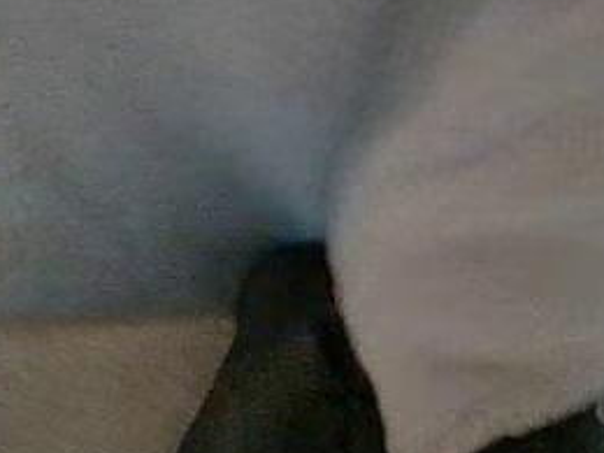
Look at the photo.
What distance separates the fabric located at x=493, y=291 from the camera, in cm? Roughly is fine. 7 cm from the camera.
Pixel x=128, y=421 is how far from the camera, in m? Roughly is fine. It's about 0.09 m away.
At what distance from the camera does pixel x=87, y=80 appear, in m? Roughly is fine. The depth is 0.08 m.
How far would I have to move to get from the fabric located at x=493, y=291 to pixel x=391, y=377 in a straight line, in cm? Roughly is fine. roughly 1 cm
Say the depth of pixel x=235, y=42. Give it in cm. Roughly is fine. About 7 cm.
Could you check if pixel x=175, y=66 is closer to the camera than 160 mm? yes
